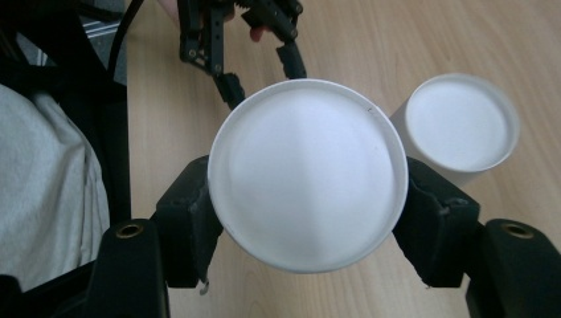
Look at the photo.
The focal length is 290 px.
10 cm of clearance, enough for the white paper cup located at <308, 179>?
=> Yes.
Give me the range from the camera to the white paper cup located at <308, 179>. Report lengths in cm. Tell me briefly.
=> The depth is 8.1 cm.
